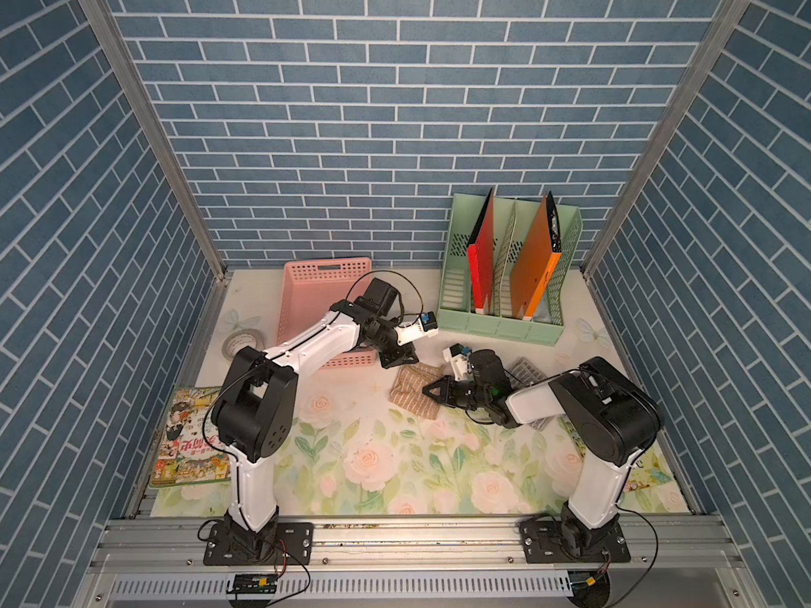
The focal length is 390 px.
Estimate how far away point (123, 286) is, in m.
0.809
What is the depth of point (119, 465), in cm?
80.7
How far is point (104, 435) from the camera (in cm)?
76.3
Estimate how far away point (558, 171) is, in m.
1.006
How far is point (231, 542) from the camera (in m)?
0.692
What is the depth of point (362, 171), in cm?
100.7
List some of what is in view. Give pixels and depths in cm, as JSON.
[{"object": "orange folder", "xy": [533, 266], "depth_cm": 88.1}, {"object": "small black controller board", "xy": [241, 582], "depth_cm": 72.6}, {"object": "aluminium rail frame", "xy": [138, 565], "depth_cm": 73.3}, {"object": "green file organizer rack", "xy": [512, 219], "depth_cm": 105.1}, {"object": "red folder", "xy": [480, 245], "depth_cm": 88.8}]
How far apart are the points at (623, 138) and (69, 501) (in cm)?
138.7
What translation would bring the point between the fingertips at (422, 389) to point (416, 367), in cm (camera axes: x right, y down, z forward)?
-1.3, -4.9, 3.4
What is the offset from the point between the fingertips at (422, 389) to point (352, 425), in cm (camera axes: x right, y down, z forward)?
-16.9, 7.3, -4.9
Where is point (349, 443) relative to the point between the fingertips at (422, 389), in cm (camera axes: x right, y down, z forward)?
-17.4, 10.3, -7.6
